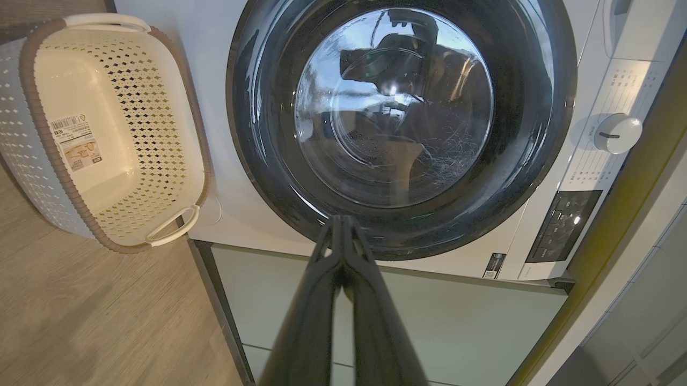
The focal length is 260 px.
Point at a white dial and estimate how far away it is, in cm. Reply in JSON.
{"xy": [617, 132], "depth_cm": 33.2}
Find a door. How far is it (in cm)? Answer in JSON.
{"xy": [251, 134], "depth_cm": 42.5}
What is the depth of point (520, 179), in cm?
36.4
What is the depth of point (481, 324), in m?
0.547
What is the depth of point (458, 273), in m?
0.497
